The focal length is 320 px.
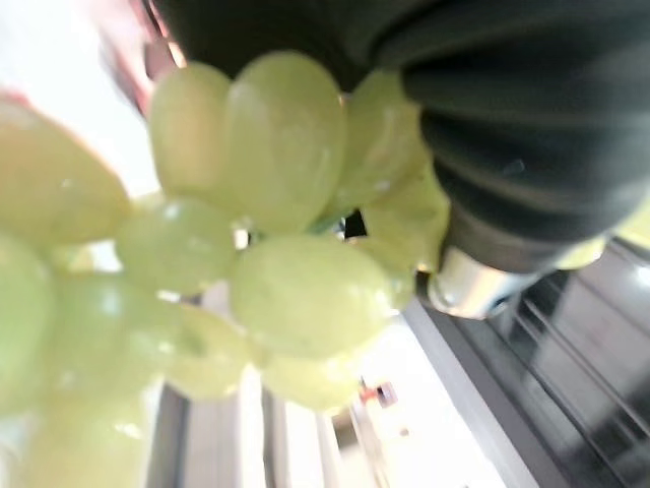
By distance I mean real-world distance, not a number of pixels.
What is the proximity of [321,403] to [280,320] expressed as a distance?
0.075ft

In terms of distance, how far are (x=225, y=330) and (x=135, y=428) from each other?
0.024m

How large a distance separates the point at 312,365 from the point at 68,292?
4.7 cm

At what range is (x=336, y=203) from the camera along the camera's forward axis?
0.071 m

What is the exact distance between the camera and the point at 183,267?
0.062 meters

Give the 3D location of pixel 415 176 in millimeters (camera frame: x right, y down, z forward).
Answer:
(20, -21, 74)

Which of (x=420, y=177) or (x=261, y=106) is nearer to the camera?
(x=261, y=106)

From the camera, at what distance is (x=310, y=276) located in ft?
0.217

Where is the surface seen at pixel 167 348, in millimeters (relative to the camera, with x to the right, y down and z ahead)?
(-32, 16, 62)

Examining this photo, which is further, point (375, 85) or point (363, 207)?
point (363, 207)

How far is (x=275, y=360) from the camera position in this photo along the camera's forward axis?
70mm

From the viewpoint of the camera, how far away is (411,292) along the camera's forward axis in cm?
8.8

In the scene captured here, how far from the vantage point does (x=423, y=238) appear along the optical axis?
3.51 inches

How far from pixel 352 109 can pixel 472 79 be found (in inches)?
0.85

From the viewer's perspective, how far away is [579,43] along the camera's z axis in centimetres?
3.8

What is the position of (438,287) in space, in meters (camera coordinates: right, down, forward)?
(0.029, 0.006, 0.085)

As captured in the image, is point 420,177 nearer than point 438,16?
No

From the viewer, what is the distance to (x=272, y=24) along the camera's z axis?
0.163ft

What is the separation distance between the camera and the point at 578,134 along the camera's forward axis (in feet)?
0.138

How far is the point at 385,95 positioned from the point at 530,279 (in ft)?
0.158

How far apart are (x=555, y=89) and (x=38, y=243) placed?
88 mm
